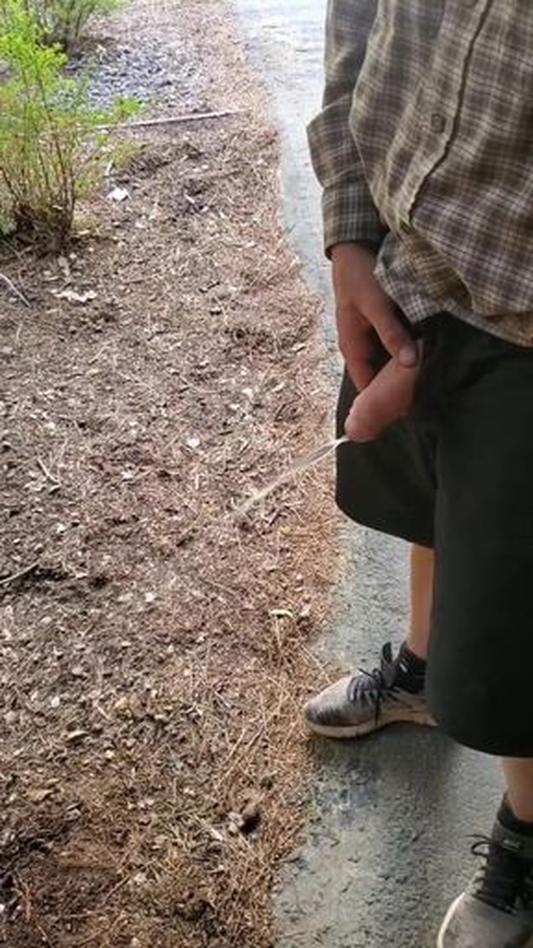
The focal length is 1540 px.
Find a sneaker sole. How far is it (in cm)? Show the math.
Location: (372, 724)
Edges: (313, 732), (432, 717)
Size in the image = sqrt((432 - 313)**2 + (732 - 717)**2) = 120 px
Real size ~ 25.0 cm
Distance from the camera = focal length * real size / size in the image = 1540 * 25.0 / 120 = 320.8 cm
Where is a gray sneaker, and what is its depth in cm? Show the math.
Location: (367, 702)
Edges: (304, 717), (422, 689)
Size in the image = sqrt((422 - 304)**2 + (717 - 689)**2) = 121 px
Real size ~ 25.5 cm
Distance from the camera = focal length * real size / size in the image = 1540 * 25.5 / 121 = 324.5 cm
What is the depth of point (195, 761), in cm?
323.6
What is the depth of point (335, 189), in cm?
249.5
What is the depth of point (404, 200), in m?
2.294
